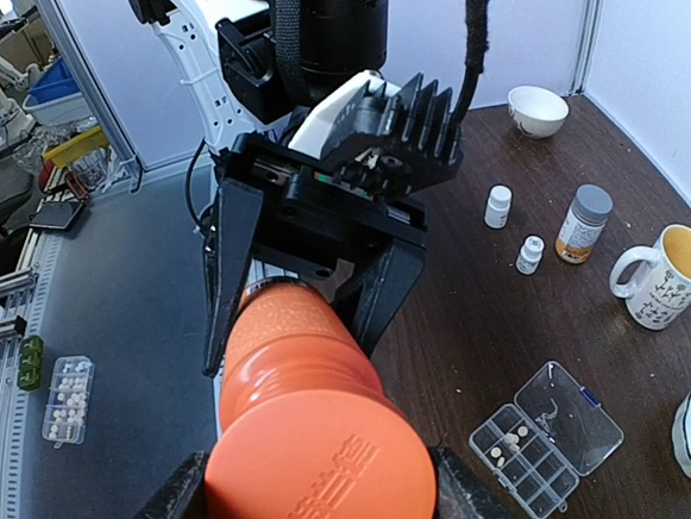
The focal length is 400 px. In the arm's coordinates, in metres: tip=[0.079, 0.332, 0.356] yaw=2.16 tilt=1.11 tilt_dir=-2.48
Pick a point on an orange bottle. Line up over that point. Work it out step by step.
Orange bottle: pixel (319, 462)
Going straight down, the gripper lands at: (322, 472)
Offset right in the picture ≈ 0.002 m
Offset up in the picture ≈ 0.000 m
Picture right, in the arm's axes = (cos(yaw), sin(yaw)) = (cos(2.16), sin(2.16)) = (-0.556, 0.831)
Picture up, in the arm's axes = (-sin(yaw), cos(yaw)) = (-0.831, -0.556)
Move = offset right × picture right + offset up × picture up = 0.002 × (-0.556, 0.831) + 0.000 × (-0.831, -0.556) = (-0.001, 0.002) m
Target = tip + move = (0.079, 0.332) + (-0.001, 0.002) = (0.078, 0.334) m
Length of the move = √((-0.001)² + 0.002²) = 0.002 m
Already lined up (within 0.02 m)? 0.002 < 0.02, so yes
